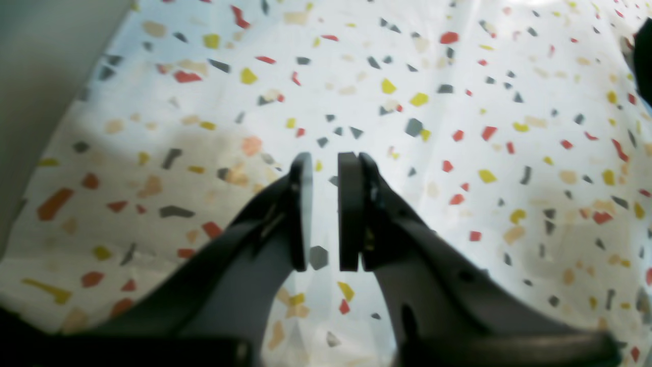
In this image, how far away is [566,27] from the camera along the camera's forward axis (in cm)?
23.1

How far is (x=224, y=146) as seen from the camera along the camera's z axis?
18.1 centimetres

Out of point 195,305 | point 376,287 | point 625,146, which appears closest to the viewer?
point 195,305

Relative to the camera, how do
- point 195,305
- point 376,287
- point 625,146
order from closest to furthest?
1. point 195,305
2. point 376,287
3. point 625,146

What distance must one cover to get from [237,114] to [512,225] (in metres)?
0.202

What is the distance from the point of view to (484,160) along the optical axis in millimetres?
198

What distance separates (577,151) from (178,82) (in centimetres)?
29.2

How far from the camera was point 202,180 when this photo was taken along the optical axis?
0.575ft

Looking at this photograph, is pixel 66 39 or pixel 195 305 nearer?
pixel 195 305

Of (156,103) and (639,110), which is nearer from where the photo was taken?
(156,103)

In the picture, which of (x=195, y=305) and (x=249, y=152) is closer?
(x=195, y=305)

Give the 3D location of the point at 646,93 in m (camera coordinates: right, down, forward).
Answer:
(0.258, -0.077, 0.221)

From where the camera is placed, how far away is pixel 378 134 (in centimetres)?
19.4

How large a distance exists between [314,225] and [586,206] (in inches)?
7.75

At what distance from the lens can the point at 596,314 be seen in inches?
7.12

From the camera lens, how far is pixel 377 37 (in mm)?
211

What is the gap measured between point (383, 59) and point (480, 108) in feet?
0.266

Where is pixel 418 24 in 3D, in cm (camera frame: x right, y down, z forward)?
(6.9, -12.8, 21.7)

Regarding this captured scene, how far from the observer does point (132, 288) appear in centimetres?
15.4

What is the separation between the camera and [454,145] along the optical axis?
198 mm

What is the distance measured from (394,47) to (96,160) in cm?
21.4

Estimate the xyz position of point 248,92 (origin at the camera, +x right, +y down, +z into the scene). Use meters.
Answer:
(-0.057, -0.065, 0.191)

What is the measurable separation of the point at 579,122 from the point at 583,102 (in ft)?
0.062
